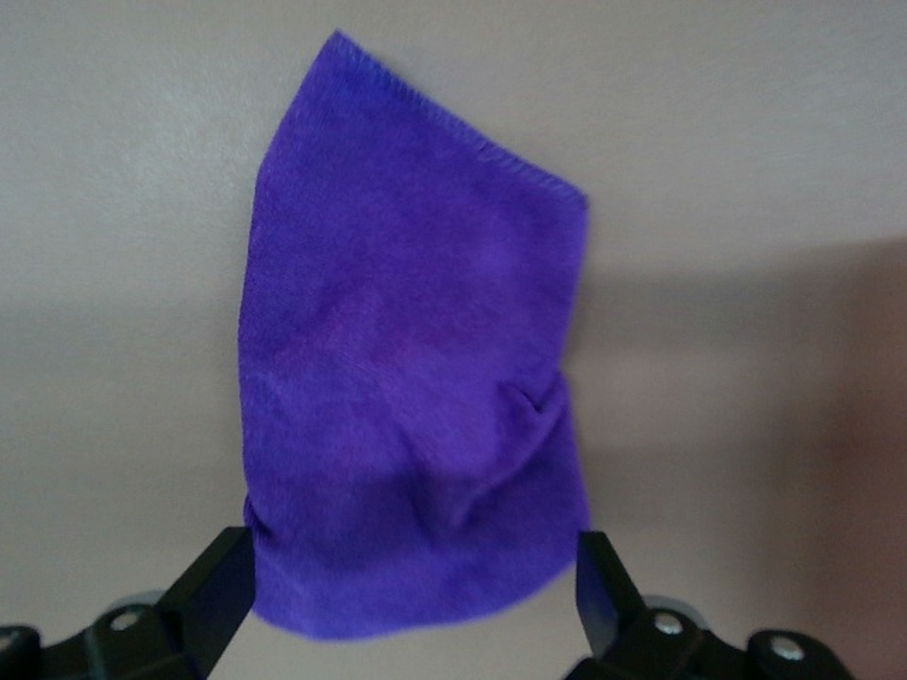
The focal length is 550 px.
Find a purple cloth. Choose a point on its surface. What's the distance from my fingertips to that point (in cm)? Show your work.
Where the fingertips would meet: pixel (420, 541), depth: about 16.4 cm
Purple cloth: pixel (417, 499), depth: about 21.1 cm
Forward = object depth - fingertip depth = 21.1 - 16.4 = 4.7 cm
Right of the fingertips: about -0.4 cm
Down from the fingertips: about 0.1 cm
Straight-line distance = sqrt(forward^2 + right^2 + down^2) = sqrt(4.7^2 + (-0.4)^2 + 0.1^2) = 4.7 cm
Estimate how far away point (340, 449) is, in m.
0.208
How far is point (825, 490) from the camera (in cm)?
23.1
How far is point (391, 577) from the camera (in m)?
0.216
